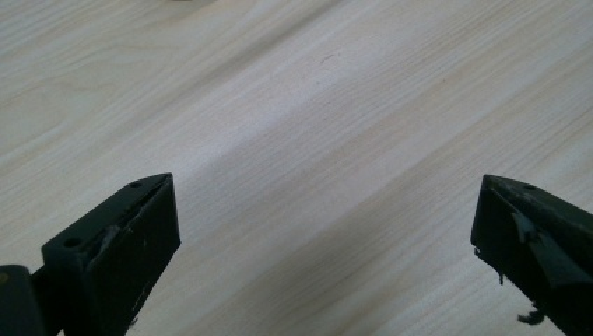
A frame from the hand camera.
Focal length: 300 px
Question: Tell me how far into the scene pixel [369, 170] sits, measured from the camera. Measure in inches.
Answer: Approximately 5.9 in

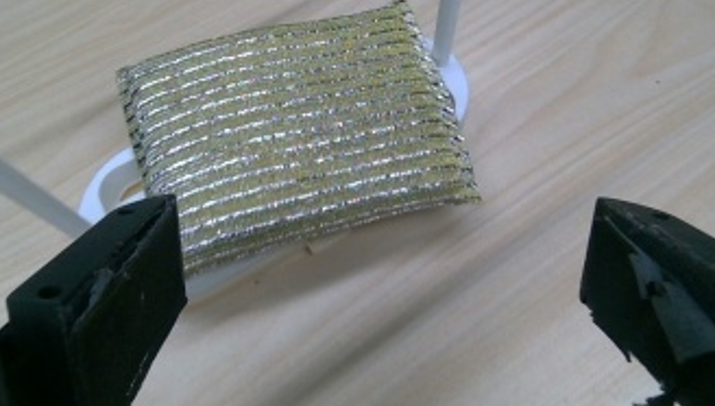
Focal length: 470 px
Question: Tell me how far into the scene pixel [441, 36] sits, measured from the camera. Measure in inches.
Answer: Approximately 7.4 in

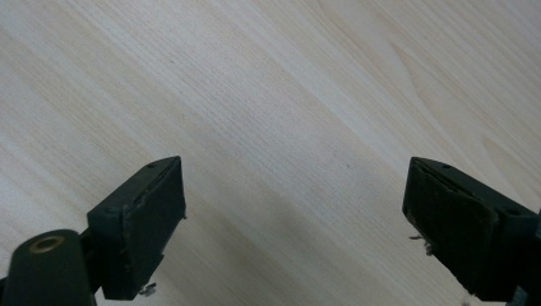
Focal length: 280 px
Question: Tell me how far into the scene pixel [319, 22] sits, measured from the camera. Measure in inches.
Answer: Approximately 6.6 in

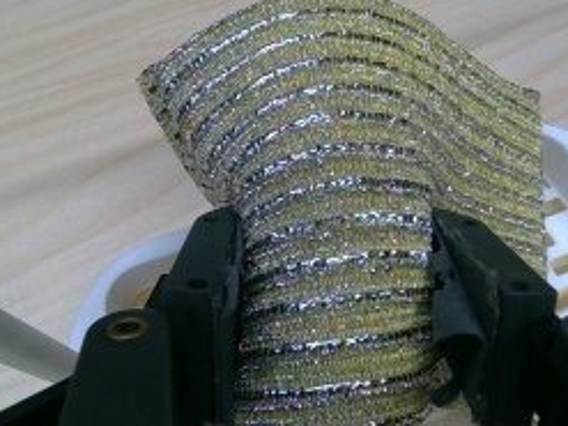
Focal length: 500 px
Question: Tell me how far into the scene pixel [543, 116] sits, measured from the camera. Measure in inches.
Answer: Approximately 7.4 in

